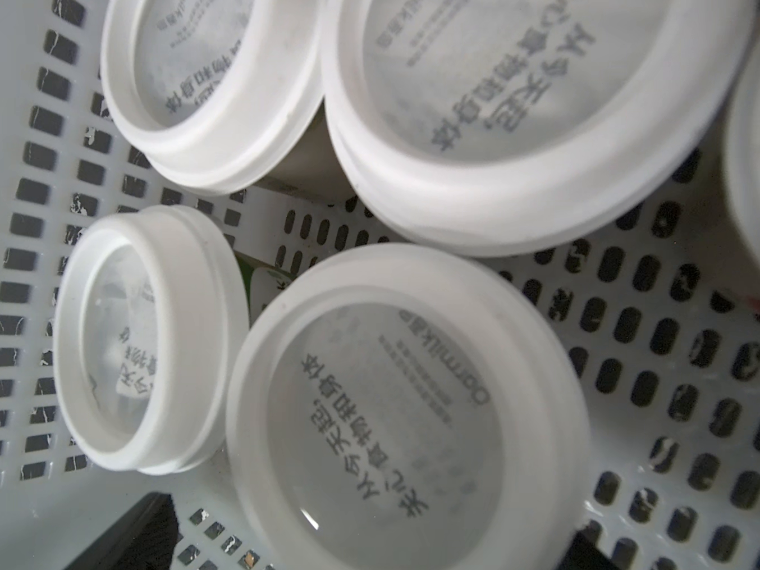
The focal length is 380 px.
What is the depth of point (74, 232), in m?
0.13
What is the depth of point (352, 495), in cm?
7.9
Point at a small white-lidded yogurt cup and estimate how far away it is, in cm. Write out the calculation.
Position in the image: (408, 423)
Edge pixels: (227, 436), (589, 436)
Apparent size = 589 - 227 = 362 px
Actual size ≈ 7.3 cm
Distance = focal length × actual size / apparent size = 380 × 7.3 / 362 = 7.7 cm
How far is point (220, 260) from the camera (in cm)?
9.8
